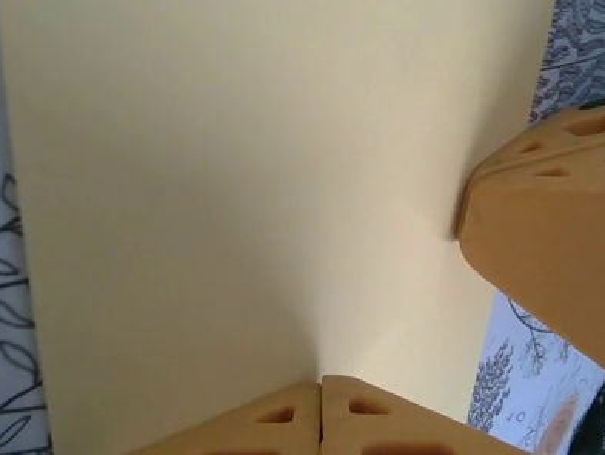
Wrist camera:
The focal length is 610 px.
Question: I wonder if pixel (507, 25) is further away from the camera than pixel (433, 381).
Answer: No

Question: I wonder if pixel (445, 31) is further away from the camera than pixel (231, 151).
Answer: Yes

Question: I wonder if pixel (185, 349) is further away from the camera than pixel (370, 298).
Answer: No

Question: Now find how far pixel (445, 31) is from pixel (373, 11). No need to be exact.
Answer: About 18 millimetres, straight-line.

Question: Distance of pixel (433, 381) relative to pixel (185, 349)? No need to be exact.
Answer: I'd say 74 millimetres.

Question: How far back from the lens is pixel (373, 11)? No need to be exact.
Answer: It's 74 millimetres away.

Question: Please estimate how far pixel (507, 25) lies from pixel (231, 151). No need to be exact.
Answer: That's roughly 60 millimetres.

